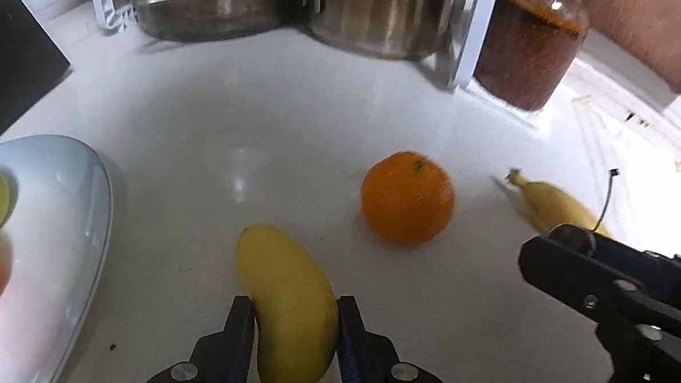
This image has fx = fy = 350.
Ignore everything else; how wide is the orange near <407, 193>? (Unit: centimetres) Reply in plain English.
Measured across, the orange near <407, 193> comes to 4.6 centimetres.
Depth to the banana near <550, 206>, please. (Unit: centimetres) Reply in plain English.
In this image, the depth of the banana near <550, 206> is roughly 17.1 centimetres.
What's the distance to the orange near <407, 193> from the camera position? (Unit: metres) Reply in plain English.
From the viewpoint of this photo, the orange near <407, 193> is 0.155 metres away.
